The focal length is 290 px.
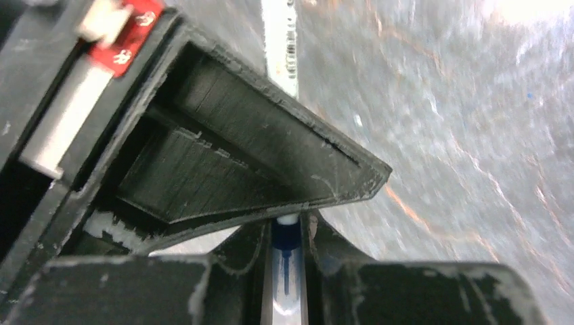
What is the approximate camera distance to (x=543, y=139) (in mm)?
228

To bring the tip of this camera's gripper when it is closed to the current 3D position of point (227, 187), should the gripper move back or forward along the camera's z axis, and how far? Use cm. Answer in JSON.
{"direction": "back", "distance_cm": 4.9}

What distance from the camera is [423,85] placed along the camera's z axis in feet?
0.78

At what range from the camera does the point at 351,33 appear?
0.779 feet

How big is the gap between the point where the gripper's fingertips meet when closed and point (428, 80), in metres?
0.17

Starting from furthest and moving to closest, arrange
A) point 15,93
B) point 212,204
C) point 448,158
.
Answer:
point 448,158 > point 212,204 > point 15,93

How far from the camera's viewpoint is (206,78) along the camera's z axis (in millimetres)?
89

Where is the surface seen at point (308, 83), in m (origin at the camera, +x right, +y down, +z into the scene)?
(0.016, -0.075, 0.275)

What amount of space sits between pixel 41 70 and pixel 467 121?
269 millimetres

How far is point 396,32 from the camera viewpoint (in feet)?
0.74

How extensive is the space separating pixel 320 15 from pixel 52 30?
211 millimetres

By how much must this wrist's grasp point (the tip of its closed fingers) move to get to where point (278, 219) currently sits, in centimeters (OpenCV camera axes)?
(-0.3, 0.2, -4.2)

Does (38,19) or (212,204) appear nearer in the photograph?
(38,19)

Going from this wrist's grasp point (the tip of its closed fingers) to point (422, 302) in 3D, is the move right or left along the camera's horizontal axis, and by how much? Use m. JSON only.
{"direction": "right", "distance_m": 0.016}

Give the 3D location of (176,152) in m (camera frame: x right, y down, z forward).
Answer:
(-0.037, -0.003, 0.093)

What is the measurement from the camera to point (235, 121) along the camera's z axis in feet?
0.31

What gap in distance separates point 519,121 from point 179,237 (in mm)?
259

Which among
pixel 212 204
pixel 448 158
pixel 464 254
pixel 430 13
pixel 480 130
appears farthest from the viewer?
pixel 464 254

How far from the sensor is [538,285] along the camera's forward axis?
305 millimetres

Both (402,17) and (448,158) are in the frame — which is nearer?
(402,17)

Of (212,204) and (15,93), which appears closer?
(15,93)

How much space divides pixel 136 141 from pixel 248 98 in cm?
3.6

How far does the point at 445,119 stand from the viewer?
0.25 metres

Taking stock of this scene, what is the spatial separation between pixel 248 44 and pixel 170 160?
21.5 cm

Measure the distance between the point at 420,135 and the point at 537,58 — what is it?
9.5 centimetres

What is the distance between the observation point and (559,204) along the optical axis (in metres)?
0.25

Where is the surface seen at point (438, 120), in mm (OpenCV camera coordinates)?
(126, -37, 250)
